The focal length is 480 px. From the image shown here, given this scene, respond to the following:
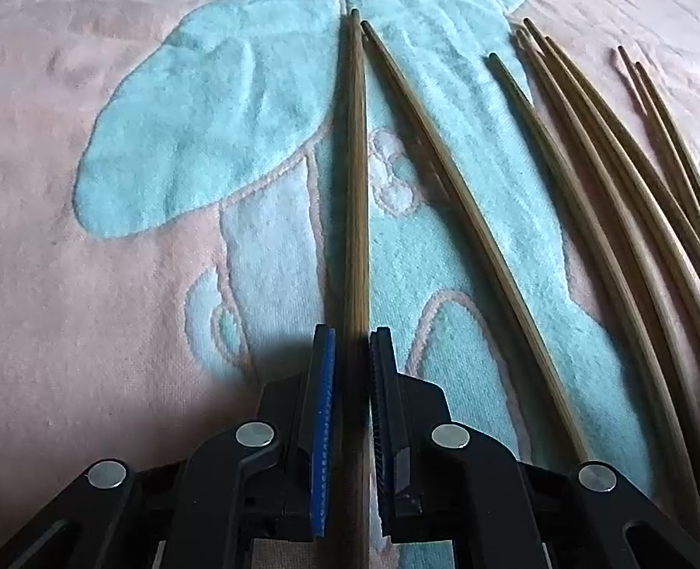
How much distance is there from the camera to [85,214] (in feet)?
0.466

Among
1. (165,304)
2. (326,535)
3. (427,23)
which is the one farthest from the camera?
(427,23)

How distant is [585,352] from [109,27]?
253 mm

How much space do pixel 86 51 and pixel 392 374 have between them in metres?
0.202

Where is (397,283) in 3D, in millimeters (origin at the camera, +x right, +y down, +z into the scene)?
(14, 0, 146)

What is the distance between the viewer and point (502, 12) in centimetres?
24.0

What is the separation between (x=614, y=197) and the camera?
6.62 inches

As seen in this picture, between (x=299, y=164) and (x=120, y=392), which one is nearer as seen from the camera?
(x=120, y=392)

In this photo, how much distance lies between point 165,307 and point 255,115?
8.4 centimetres

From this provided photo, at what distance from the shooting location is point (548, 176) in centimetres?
17.6

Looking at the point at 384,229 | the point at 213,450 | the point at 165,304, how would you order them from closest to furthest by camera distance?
the point at 213,450, the point at 165,304, the point at 384,229

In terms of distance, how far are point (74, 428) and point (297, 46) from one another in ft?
0.588

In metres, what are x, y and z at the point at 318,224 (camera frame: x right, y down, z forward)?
(-0.010, -0.019, 0.153)

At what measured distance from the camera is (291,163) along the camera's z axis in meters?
0.164

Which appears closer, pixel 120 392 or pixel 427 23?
pixel 120 392

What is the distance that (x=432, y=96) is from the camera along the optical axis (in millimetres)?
188

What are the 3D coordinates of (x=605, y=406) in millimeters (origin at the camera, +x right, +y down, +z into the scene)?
(78, 40, 131)

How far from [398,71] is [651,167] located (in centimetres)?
12.2

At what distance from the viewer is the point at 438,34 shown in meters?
0.215

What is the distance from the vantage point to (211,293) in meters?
0.137

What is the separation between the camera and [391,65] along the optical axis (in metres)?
0.191
